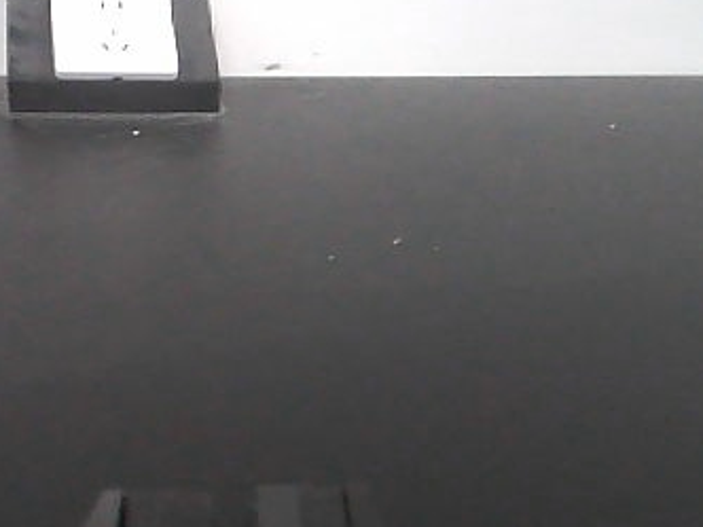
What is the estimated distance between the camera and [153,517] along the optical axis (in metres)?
0.108

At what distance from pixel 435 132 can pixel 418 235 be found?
7.11 inches

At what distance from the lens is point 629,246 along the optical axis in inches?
23.81

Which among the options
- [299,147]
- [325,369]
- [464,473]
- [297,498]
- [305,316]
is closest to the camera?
[297,498]

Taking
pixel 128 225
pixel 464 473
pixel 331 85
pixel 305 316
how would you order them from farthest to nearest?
pixel 331 85
pixel 128 225
pixel 305 316
pixel 464 473

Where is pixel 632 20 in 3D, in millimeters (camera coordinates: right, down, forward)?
(228, -199, 901)

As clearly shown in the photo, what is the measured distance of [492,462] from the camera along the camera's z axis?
0.403 metres

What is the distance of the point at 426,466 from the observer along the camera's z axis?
395 millimetres

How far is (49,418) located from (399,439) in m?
0.136

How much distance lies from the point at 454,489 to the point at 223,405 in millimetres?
97

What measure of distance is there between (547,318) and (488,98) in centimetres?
35.5

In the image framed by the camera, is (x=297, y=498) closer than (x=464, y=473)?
Yes

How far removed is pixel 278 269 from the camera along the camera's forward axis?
532mm

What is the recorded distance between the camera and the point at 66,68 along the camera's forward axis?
0.699 meters

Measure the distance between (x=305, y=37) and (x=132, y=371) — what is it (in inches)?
18.08

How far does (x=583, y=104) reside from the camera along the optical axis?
2.757ft

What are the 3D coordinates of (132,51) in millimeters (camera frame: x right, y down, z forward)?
(-152, -147, 720)

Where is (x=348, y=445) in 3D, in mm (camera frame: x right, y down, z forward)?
(-1, 70, 402)

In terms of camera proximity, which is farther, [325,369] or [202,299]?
[202,299]

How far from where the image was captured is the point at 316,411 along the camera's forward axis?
0.419 meters

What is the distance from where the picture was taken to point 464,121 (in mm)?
774

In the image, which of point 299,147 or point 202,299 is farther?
point 299,147

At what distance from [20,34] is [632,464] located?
505 millimetres
